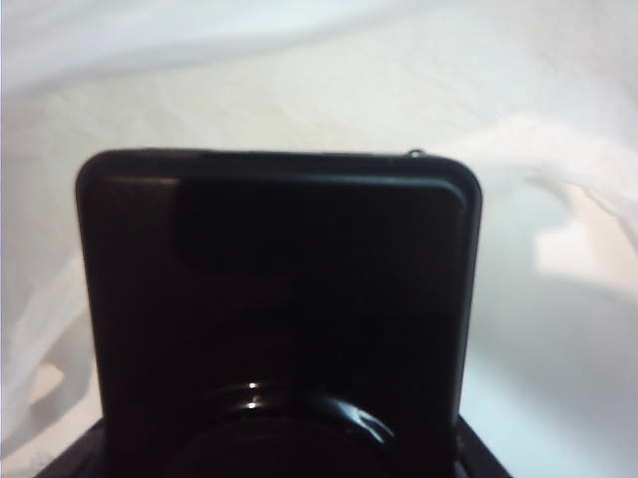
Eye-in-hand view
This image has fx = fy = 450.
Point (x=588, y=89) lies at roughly 16.8 cm from the camera.
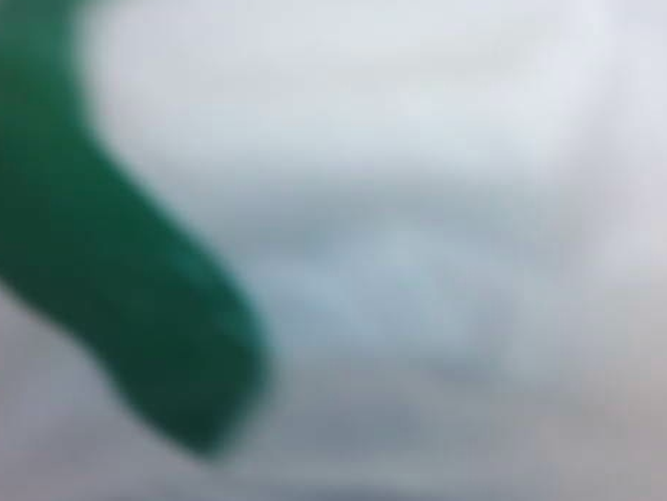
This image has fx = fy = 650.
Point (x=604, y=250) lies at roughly 16.8 cm from the camera.
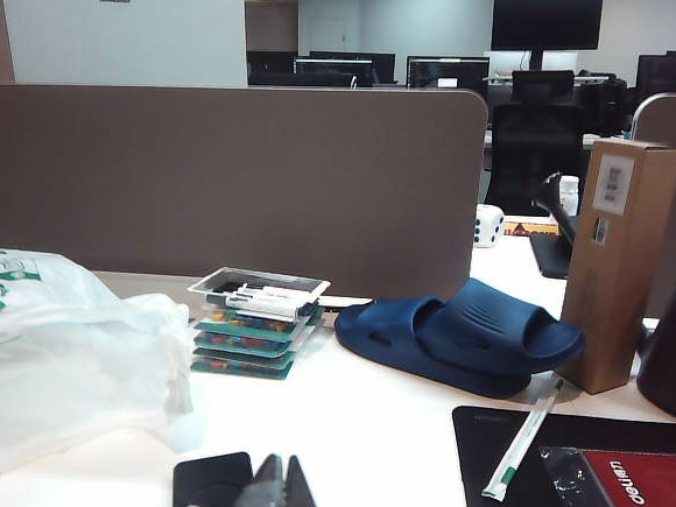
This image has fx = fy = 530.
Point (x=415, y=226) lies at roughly 80.2 cm from the camera.
